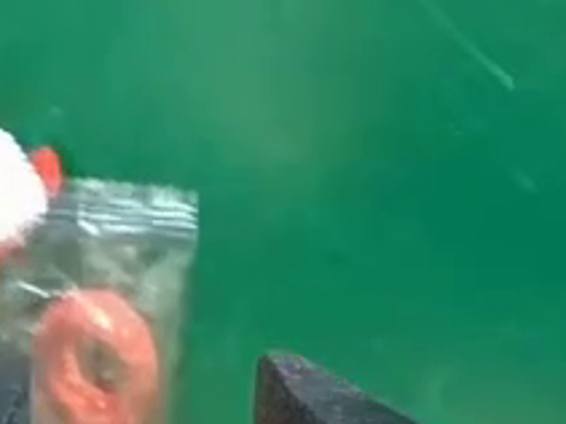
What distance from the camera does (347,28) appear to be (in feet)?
0.513

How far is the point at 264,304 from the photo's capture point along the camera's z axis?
162mm

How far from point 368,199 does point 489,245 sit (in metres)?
0.021

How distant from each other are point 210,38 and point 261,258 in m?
0.041

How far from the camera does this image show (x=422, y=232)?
0.157 metres

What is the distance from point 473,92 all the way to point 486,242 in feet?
0.081

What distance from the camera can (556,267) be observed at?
154mm

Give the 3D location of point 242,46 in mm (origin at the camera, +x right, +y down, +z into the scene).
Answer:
(-8, -29, 159)

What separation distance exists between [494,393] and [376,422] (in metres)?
0.076

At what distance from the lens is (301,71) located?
0.158m

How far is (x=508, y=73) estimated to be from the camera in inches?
6.02

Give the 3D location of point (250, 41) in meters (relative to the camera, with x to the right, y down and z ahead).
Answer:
(-0.006, -0.030, 0.159)

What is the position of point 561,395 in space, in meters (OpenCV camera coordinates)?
(0.044, 0.030, 0.156)

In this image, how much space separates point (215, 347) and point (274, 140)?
40 millimetres

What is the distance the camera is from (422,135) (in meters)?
0.156

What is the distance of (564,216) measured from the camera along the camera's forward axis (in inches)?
6.04

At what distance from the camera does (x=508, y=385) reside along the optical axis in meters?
0.157
